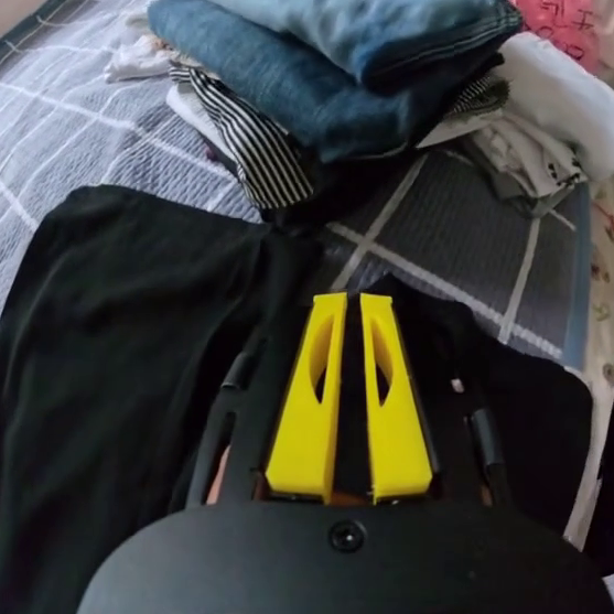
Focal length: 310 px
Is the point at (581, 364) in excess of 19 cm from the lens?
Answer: Yes
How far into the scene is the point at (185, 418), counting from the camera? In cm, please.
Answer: 27.3 cm
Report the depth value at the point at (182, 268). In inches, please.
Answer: 13.3 in
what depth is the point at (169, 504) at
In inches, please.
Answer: 9.9 in
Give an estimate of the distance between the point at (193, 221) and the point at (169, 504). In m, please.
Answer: 0.314 m
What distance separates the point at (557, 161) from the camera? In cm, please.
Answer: 32.2 cm
